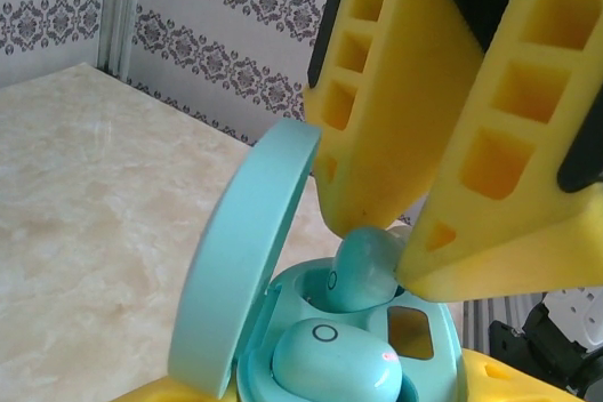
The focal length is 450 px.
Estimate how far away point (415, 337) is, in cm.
8.5
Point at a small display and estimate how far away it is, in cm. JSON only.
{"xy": [409, 334], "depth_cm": 8.5}
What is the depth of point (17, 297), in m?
0.389
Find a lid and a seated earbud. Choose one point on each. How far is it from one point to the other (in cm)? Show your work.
Lid: pixel (244, 234), depth: about 6.4 cm
Seated earbud: pixel (334, 364), depth: about 7.0 cm
Offset in the image plane: about 2.4 cm
Depth offset = 7.0 - 6.4 = 0.6 cm
Total distance = sqrt(offset in the image plane^2 + depth offset^2) = sqrt(2.4^2 + 0.6^2) = 2.5 cm
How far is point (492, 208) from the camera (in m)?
0.068
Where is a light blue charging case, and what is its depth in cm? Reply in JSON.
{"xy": [234, 313], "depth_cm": 6.4}
